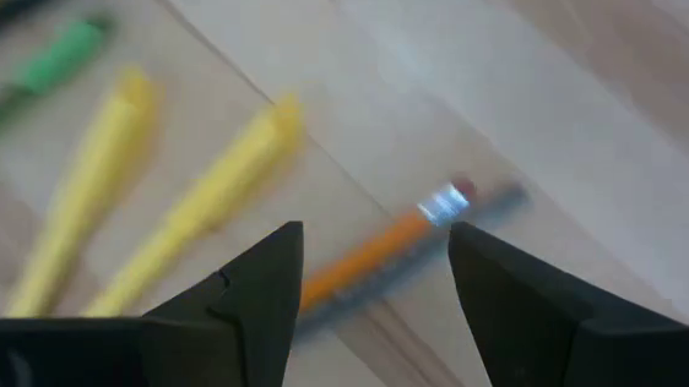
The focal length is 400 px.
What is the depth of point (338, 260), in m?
0.14
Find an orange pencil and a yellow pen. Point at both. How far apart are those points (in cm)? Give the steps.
Orange pencil: pixel (438, 210), depth ≈ 14.3 cm
Yellow pen: pixel (269, 140), depth ≈ 14.7 cm
Offset in the image plane ≈ 6.6 cm
Depth offset = 14.7 - 14.3 = 0.4 cm
Distance = sqrt(offset in the image plane^2 + depth offset^2) = sqrt(6.6^2 + 0.4^2) = 6.6 cm
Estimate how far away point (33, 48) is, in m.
0.16
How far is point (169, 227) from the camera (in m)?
0.15
